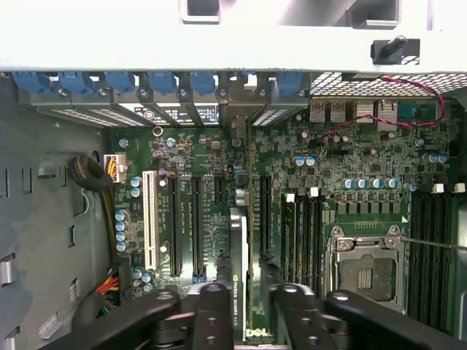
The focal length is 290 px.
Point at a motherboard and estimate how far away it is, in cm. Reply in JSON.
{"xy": [289, 197], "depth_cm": 25.0}
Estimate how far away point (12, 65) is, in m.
0.109
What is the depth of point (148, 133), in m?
0.262
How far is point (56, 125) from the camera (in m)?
0.187
